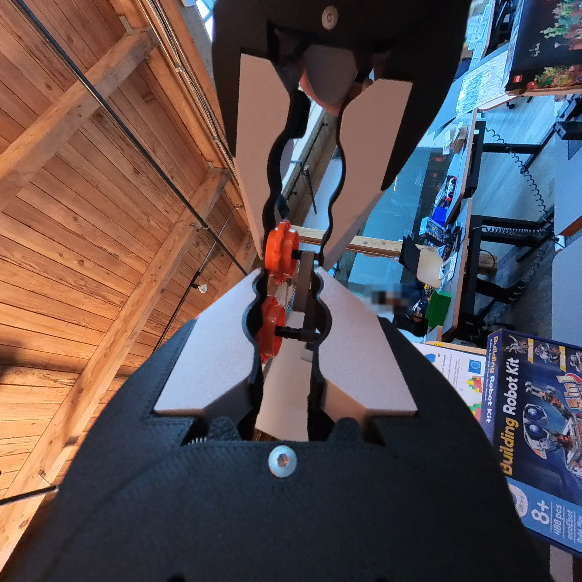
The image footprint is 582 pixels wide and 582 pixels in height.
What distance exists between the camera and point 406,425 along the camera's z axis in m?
0.060

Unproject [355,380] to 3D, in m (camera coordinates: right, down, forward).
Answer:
(0.019, 0.026, 0.071)

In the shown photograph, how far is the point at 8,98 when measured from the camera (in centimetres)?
145.4

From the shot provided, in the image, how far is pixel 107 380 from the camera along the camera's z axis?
2.136m

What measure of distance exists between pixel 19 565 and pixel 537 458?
12.365 feet

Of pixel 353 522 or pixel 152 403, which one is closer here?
pixel 353 522

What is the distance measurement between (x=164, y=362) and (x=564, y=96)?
1.551m

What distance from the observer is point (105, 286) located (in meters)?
2.213

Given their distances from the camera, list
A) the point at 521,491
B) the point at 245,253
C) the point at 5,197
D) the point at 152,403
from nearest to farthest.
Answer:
the point at 152,403
the point at 521,491
the point at 5,197
the point at 245,253

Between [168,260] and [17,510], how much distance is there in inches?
86.49

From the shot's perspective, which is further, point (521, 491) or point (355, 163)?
point (521, 491)

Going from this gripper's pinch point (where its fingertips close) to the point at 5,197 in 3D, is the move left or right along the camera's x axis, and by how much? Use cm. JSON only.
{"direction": "left", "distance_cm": 157.3}

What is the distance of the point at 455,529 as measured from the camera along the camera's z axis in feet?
0.136

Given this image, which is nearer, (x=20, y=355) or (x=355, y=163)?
(x=355, y=163)

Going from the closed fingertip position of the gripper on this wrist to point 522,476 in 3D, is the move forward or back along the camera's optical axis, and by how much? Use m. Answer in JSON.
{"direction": "forward", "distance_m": 0.249}

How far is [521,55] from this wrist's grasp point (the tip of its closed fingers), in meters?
1.196

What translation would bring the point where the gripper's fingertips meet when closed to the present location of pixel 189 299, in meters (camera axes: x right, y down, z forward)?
(-1.337, 0.128, 3.068)

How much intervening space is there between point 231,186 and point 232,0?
11.248ft

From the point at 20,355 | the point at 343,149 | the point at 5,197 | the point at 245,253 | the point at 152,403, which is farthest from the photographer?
the point at 245,253

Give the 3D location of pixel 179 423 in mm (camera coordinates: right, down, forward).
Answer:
(-28, 33, 61)

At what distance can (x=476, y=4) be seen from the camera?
11.906ft

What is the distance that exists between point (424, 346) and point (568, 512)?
0.349 m

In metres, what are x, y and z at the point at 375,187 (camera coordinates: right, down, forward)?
(0.040, -0.049, 0.117)

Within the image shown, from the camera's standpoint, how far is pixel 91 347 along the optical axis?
2.229 metres

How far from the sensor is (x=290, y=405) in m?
4.589

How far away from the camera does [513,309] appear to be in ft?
7.314

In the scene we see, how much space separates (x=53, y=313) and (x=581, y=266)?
2.916 m
